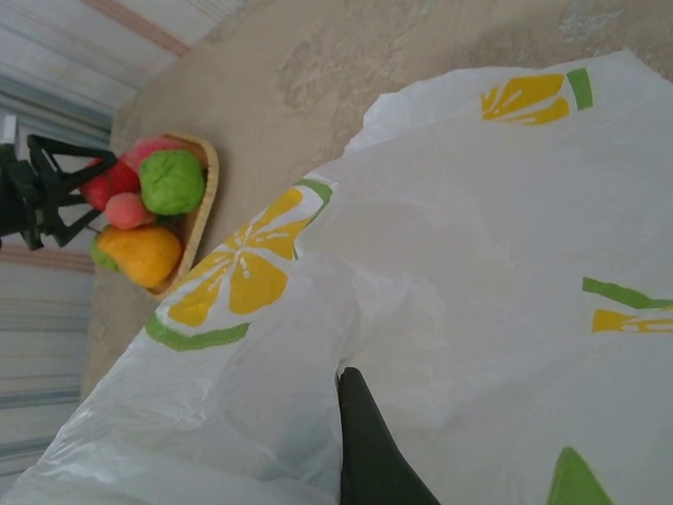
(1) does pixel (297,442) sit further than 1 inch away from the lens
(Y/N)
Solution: Y.
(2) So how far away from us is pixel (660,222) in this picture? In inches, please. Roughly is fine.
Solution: 8
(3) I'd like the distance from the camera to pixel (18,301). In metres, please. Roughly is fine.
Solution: 0.65
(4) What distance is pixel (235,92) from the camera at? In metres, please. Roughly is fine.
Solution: 0.49
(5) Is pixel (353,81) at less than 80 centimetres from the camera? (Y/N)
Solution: Y.
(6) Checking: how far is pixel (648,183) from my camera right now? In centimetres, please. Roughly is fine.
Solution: 20
